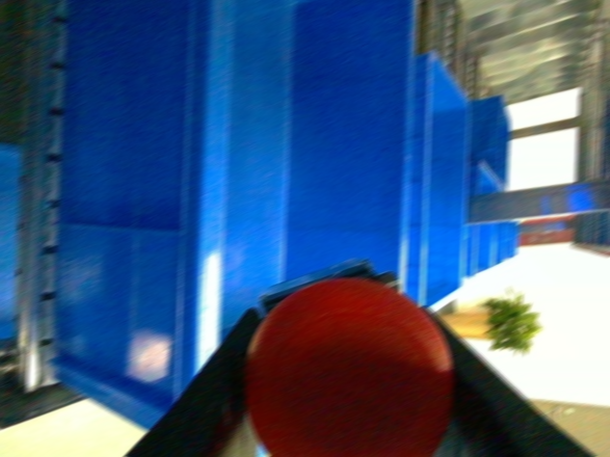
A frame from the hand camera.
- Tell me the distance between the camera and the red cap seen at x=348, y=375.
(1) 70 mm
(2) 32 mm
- 1
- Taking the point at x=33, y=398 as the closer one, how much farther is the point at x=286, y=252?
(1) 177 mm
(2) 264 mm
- 2
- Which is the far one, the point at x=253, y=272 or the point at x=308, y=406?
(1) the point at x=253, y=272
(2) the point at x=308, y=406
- 1
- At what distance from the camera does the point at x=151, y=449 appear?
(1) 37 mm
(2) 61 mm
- 2
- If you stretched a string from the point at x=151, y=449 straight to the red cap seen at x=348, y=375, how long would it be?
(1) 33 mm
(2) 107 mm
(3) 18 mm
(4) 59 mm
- 1
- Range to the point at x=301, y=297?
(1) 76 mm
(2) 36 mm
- 1
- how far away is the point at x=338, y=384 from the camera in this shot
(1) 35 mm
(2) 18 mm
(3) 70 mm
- 3
